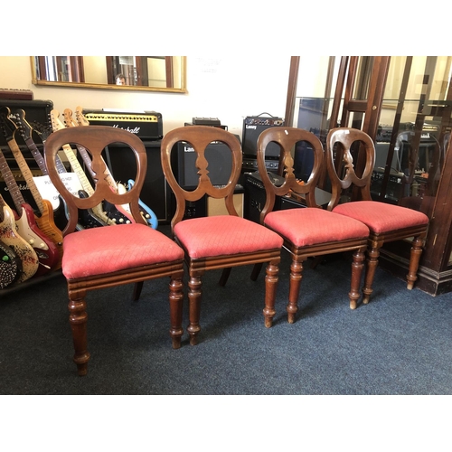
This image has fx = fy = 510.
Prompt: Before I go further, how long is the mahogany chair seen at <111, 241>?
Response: 3.3 ft

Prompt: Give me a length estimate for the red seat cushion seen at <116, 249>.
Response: 1.6 ft

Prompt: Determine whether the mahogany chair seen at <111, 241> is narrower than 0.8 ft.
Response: nope

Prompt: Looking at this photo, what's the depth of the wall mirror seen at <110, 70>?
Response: 11.3 ft

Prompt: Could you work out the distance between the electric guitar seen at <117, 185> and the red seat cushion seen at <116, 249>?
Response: 3.4 ft

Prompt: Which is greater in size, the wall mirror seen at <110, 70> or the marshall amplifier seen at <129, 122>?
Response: the wall mirror

